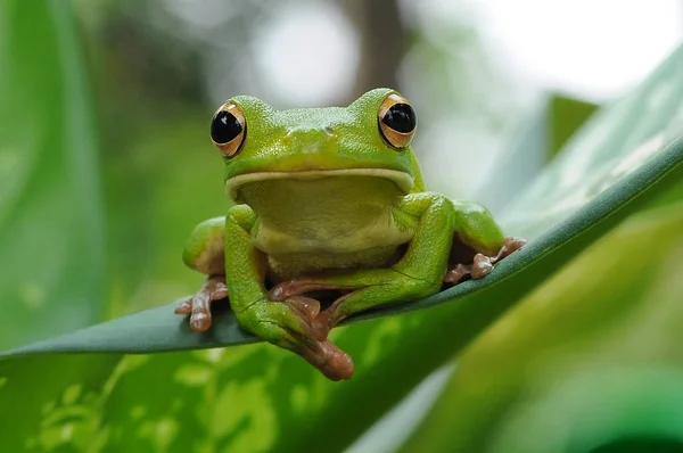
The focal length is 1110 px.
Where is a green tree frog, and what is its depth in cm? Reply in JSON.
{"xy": [329, 222], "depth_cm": 16.4}
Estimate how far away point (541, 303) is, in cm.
17.2
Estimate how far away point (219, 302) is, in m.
0.17
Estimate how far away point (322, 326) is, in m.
0.15
